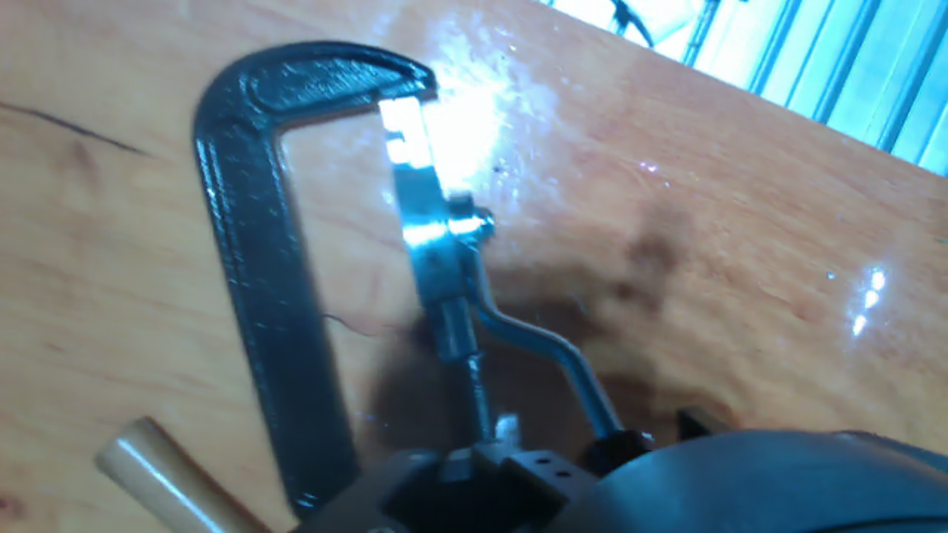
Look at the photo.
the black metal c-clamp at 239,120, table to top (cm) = 11.7
